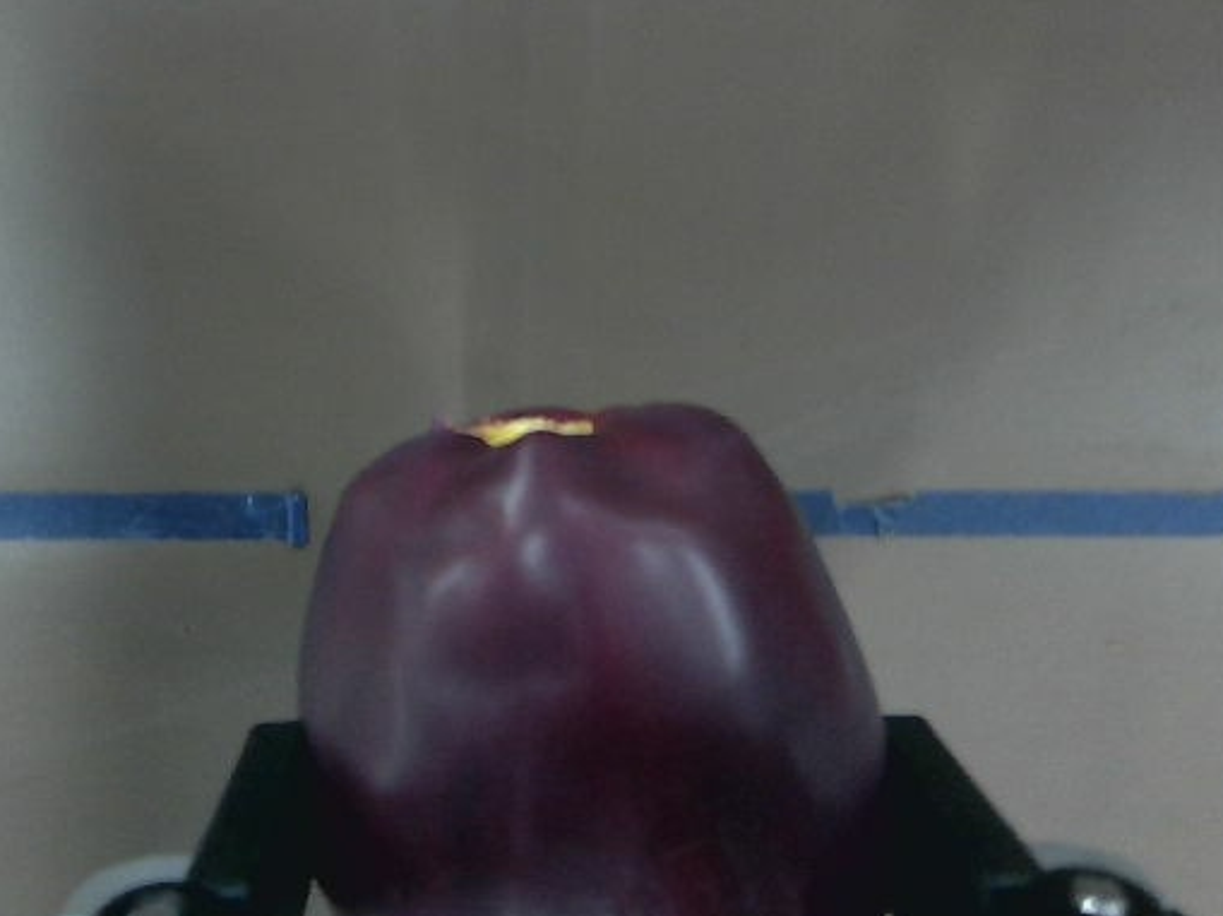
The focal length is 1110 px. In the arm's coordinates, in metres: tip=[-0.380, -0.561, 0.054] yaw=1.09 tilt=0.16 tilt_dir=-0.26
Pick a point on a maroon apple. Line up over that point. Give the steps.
Maroon apple: pixel (589, 698)
Where the gripper would land: (583, 760)
Error right in the picture ≈ -0.002 m
Error up in the picture ≈ 0.025 m
Picture right, in the arm's axes = (cos(yaw), sin(yaw)) = (cos(1.09), sin(1.09)) = (0.462, 0.887)
Picture up, in the arm's axes = (-sin(yaw), cos(yaw)) = (-0.887, 0.462)
Move = error right × picture right + error up × picture up = -0.002 × (0.462, 0.887) + 0.025 × (-0.887, 0.462) = (-0.023, 0.010) m
New position = tip + move = (-0.380, -0.561) + (-0.023, 0.010) = (-0.403, -0.551) m
Distance to move = √((-0.023)² + 0.010²) = 0.025 m
Lined up before moving (within 0.02 m)? 0.025 ≥ 0.02, so no
